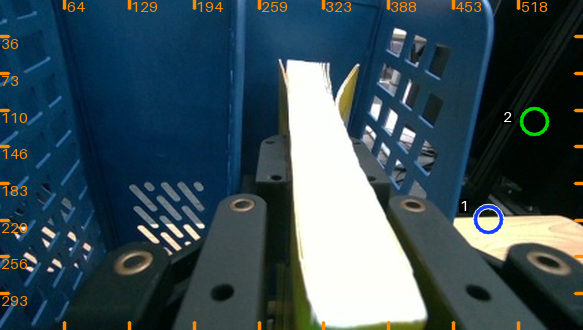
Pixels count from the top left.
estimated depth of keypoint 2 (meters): 1.243
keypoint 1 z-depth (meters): 0.448
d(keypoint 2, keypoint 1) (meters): 1.106
